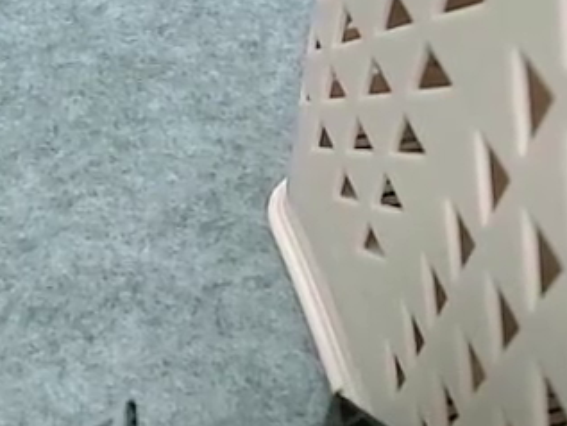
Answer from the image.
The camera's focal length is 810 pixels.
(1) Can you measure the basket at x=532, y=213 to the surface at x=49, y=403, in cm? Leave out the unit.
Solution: 11.4
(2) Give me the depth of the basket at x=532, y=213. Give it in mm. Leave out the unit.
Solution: 107
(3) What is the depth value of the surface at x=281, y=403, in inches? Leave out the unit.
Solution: 7.3
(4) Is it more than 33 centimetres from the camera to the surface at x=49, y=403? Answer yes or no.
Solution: no
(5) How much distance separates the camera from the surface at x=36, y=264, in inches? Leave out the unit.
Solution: 7.5
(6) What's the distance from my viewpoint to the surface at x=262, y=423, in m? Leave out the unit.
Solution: 0.182
